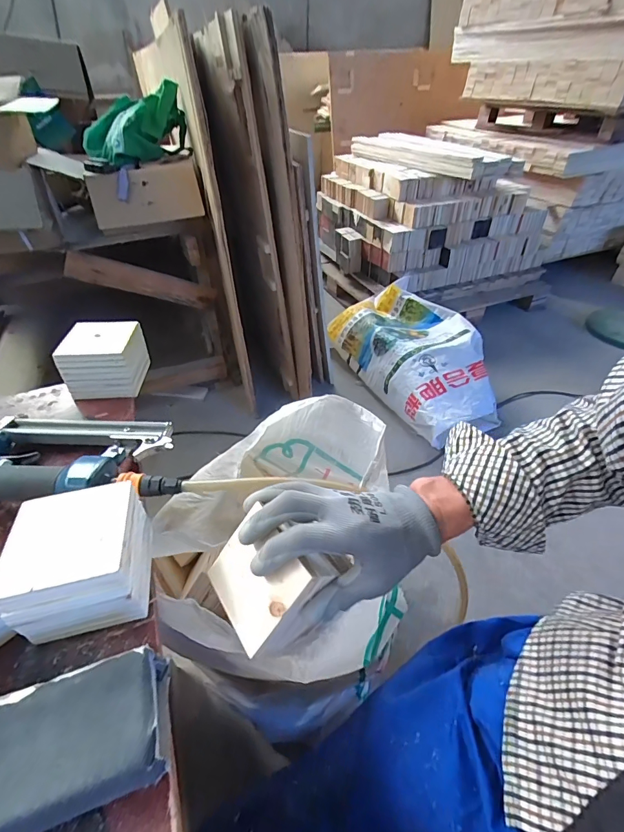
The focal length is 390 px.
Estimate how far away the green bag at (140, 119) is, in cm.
107.7
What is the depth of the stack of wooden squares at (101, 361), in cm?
56.4
